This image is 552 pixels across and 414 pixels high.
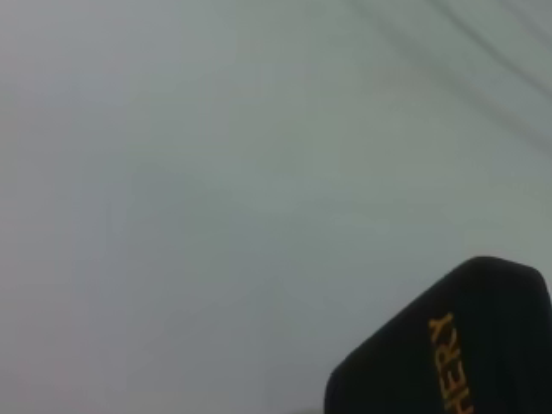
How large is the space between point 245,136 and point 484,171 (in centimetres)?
7.9

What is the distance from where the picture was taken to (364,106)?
1.150ft

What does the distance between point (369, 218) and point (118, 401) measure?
0.10 meters

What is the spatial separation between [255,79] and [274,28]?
27mm

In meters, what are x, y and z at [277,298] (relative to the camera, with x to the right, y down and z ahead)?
(0.001, 0.026, 0.302)

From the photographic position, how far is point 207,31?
1.202 ft

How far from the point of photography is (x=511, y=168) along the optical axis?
339 millimetres

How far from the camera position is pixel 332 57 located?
0.36 metres

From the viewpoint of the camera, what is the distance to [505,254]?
318 mm

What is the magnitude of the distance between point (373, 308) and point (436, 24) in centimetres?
12.8

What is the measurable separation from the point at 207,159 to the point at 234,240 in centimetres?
3.2

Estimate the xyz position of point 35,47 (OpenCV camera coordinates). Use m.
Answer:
(-0.081, -0.054, 0.355)

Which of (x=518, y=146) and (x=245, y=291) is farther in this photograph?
(x=518, y=146)

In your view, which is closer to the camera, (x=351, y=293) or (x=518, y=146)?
(x=351, y=293)

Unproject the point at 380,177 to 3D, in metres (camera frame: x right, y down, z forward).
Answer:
(0.033, -0.010, 0.332)

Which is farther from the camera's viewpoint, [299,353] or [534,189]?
[534,189]

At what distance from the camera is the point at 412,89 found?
35.7 centimetres

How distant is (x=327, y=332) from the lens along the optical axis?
0.30 meters

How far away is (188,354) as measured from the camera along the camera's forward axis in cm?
28.9

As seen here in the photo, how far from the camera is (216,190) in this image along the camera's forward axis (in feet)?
1.06
